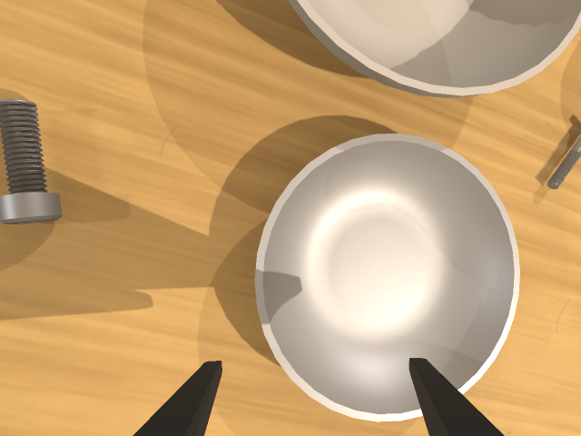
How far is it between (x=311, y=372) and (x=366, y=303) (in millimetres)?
40

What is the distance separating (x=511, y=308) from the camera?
166 millimetres

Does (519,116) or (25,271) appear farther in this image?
(519,116)

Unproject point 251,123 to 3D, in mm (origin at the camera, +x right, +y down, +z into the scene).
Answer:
(-17, -42, 174)

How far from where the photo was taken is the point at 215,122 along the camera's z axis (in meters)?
0.171

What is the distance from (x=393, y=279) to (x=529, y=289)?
8.0 cm

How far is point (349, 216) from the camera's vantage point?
0.578 ft

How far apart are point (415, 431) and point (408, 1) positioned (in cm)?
20.7

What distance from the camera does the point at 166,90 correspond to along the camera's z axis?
16.8 centimetres

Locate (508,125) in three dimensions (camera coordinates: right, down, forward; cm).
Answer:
(11.5, -4.9, 19.7)

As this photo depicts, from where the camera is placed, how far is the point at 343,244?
17.5cm

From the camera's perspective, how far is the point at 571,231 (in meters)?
0.202

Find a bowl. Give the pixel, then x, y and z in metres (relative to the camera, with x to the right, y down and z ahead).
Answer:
(386, 274), at (0.045, 0.026, 0.178)

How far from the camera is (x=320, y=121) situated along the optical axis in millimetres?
179

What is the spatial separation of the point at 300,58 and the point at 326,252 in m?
0.090

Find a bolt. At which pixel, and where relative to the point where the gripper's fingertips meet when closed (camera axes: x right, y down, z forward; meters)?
(24, 167), offset (-0.103, -0.067, 0.015)

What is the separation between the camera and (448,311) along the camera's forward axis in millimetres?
180

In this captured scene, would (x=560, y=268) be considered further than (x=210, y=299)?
Yes
